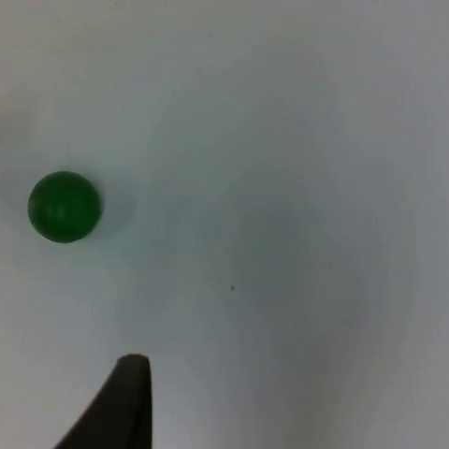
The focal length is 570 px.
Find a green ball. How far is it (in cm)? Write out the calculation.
Pixel: (65, 205)
Endpoints: (38, 181), (89, 232)
Apparent size = √((89 - 38)² + (232 - 181)²) = 72 px
Physical size ≈ 4.3 cm
Distance from the camera = focal length × physical size / apparent size = 570 × 4.3 / 72 = 34.0 cm
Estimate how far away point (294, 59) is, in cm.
39.9
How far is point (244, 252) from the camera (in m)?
0.368
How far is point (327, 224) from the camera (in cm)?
37.1
